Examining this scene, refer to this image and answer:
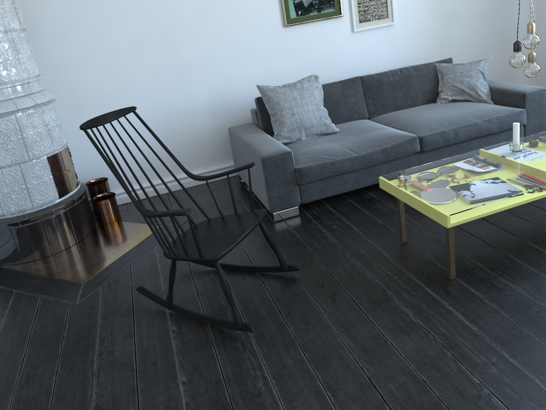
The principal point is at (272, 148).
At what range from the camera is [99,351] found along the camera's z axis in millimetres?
2206

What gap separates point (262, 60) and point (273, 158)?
4.31 ft

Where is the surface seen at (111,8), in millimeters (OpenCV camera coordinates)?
(-1248, -1083, 3634)

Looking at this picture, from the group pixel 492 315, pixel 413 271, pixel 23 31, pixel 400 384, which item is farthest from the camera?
pixel 23 31

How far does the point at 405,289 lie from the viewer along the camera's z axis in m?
2.30

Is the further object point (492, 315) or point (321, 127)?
point (321, 127)

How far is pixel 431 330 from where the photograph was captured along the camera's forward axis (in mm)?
2004

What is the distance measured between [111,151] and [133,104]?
154 cm

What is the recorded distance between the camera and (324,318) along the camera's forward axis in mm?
2186

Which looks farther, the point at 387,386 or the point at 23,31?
the point at 23,31

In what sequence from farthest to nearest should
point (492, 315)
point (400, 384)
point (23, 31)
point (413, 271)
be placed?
point (23, 31)
point (413, 271)
point (492, 315)
point (400, 384)

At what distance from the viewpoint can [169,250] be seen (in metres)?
2.35

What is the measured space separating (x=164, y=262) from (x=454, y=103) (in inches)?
106

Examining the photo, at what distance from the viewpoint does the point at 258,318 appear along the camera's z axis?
7.41 feet

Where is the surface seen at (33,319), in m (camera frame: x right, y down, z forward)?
(-1.30, 0.92, 2.54)

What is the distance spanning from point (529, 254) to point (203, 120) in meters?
2.65

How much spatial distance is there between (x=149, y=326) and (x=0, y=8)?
7.12 ft

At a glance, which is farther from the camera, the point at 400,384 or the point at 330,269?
the point at 330,269

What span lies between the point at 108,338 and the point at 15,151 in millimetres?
1471

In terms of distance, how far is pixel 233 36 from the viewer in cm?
397

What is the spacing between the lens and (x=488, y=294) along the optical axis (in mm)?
2170

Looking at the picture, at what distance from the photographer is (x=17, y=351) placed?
2299 millimetres

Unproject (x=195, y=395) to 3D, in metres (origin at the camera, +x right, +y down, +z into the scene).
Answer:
(-0.31, 0.98, 1.86)
